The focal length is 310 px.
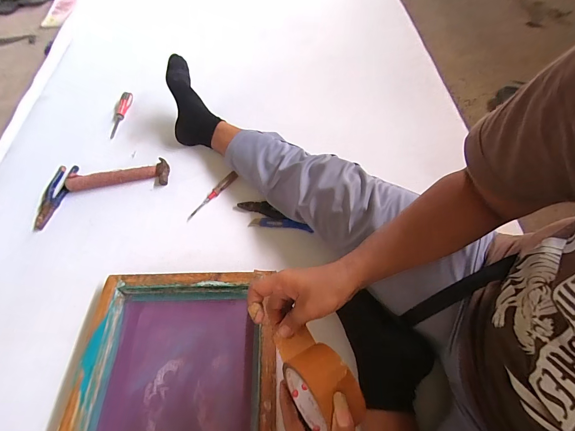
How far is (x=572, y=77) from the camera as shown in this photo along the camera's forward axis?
250 mm

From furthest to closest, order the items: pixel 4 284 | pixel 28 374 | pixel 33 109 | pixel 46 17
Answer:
pixel 46 17
pixel 33 109
pixel 4 284
pixel 28 374

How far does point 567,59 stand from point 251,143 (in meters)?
0.581

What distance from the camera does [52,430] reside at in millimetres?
511

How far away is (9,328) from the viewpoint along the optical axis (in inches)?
24.62

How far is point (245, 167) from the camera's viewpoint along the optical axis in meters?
0.741

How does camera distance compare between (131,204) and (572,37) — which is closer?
(131,204)

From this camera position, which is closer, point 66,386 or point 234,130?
point 66,386

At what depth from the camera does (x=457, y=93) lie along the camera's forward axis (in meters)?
0.952

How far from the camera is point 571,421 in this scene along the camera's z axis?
0.919ft

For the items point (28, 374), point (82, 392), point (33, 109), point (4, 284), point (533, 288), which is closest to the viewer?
point (533, 288)

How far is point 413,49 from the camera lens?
1011mm

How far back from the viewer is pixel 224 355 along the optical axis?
0.593 m

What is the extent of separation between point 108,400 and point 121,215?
0.398 m

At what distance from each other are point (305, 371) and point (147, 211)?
0.577 m

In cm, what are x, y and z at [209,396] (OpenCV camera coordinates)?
(-14.3, 33.0, 55.9)

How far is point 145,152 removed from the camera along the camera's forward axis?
2.823ft

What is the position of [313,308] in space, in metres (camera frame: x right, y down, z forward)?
(0.032, 0.114, 0.372)

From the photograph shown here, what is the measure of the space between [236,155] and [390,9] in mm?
911

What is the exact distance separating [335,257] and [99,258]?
1.734ft

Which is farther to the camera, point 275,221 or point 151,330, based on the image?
point 275,221

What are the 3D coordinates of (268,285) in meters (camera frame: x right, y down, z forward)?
(-0.024, 0.089, 0.387)

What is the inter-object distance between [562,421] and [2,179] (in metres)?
1.158
